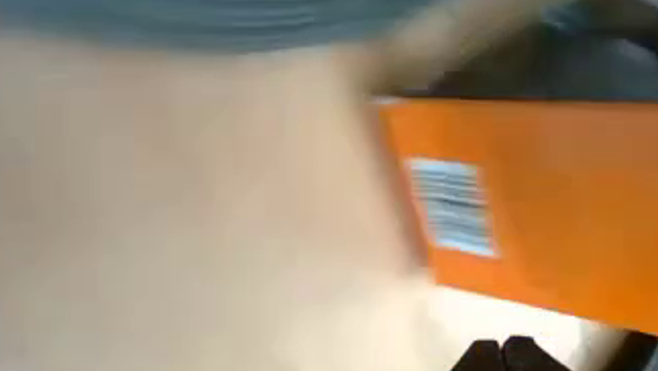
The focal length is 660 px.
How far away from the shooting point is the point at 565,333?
0.944ft

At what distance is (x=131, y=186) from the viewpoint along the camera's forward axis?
0.486 ft

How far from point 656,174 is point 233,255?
0.101 metres

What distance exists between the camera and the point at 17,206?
13.4 cm

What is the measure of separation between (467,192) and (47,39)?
0.320 ft

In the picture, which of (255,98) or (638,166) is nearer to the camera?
(638,166)

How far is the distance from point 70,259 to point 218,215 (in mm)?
35

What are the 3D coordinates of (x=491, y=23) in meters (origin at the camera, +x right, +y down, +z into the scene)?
(0.056, -0.055, 0.225)

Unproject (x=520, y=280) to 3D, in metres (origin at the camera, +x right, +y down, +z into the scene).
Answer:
(0.050, 0.024, 0.165)

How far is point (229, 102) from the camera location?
16.2cm

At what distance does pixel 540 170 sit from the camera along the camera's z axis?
5.80 inches

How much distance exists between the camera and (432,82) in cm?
20.5

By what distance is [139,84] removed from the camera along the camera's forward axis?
0.147 m

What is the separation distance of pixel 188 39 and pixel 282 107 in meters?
0.031

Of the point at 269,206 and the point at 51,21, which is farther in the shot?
the point at 269,206

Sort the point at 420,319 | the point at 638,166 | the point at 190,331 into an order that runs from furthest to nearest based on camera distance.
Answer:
the point at 420,319 → the point at 190,331 → the point at 638,166

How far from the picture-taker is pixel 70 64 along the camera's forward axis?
13.7cm

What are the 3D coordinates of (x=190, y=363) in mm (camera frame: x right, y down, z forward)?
(-33, 43, 163)

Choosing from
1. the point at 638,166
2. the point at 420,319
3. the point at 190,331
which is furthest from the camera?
the point at 420,319

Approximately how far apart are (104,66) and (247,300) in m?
0.065

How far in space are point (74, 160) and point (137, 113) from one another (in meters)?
0.016

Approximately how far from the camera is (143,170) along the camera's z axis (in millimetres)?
150

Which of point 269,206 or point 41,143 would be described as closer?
point 41,143
